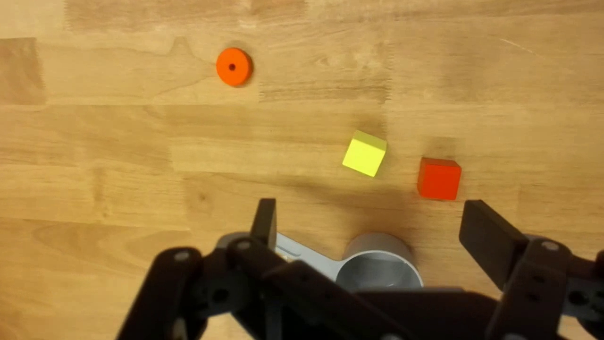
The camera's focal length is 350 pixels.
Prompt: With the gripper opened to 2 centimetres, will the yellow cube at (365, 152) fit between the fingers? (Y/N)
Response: N

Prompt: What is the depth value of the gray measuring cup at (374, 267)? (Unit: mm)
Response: 386 millimetres

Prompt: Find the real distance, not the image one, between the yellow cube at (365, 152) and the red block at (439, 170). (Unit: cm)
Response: 6.9 centimetres

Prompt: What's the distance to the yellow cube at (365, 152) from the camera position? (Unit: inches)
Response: 13.1 inches

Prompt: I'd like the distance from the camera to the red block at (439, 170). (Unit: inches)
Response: 12.6 inches

